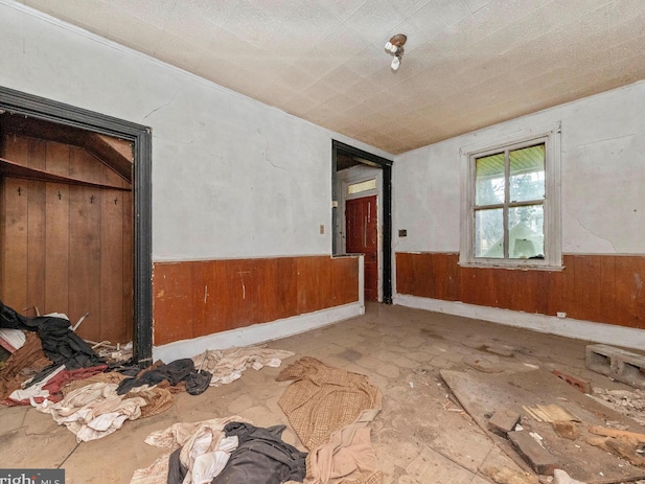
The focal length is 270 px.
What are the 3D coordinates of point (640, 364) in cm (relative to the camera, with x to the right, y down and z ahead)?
(256, 99, 223)

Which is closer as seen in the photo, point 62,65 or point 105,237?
point 62,65

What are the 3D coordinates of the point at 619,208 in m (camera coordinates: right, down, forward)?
(3.36, -0.38, 3.15)

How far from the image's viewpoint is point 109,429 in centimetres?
163

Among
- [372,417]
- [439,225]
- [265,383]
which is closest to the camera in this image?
[372,417]

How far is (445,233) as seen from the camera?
462 cm

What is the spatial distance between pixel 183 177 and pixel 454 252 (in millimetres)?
4070

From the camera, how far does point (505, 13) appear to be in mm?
2060

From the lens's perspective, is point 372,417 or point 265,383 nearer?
point 372,417

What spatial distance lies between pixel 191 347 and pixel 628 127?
207 inches

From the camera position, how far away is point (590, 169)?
3.32m

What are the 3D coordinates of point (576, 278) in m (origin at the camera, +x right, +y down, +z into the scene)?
(3.13, 0.45, 3.41)

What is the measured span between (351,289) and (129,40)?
153 inches

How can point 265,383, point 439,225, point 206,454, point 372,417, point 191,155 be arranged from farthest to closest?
point 439,225
point 191,155
point 265,383
point 372,417
point 206,454

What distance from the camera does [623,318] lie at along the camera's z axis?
3094 mm

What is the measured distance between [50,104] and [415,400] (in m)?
3.52

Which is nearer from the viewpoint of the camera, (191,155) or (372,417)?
(372,417)

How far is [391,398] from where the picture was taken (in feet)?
6.70

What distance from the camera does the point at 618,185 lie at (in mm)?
3157

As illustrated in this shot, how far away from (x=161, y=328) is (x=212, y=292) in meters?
0.56

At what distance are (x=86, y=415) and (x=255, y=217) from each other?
7.14 feet

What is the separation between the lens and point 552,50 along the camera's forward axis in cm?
246

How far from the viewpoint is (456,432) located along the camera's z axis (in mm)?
1683
